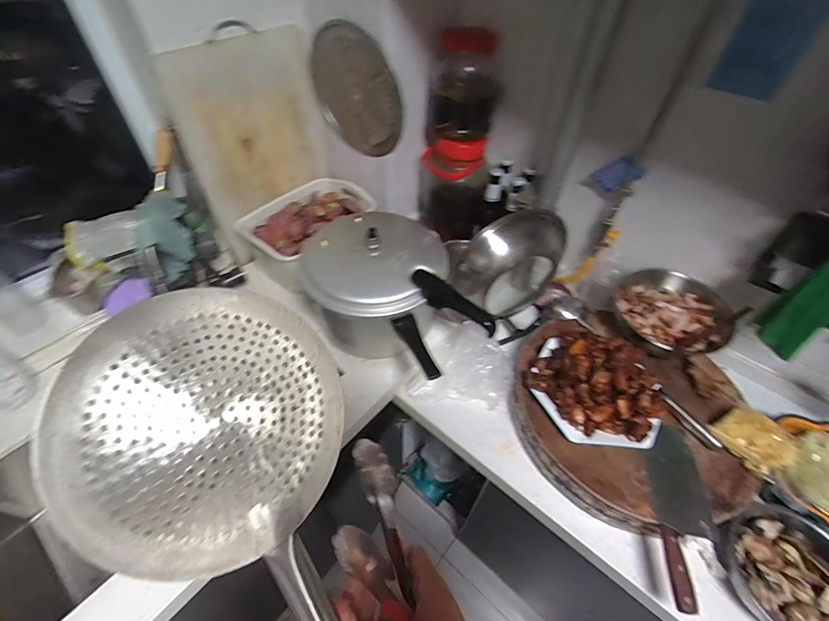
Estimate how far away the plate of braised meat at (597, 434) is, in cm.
75.7
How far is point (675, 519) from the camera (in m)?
0.65
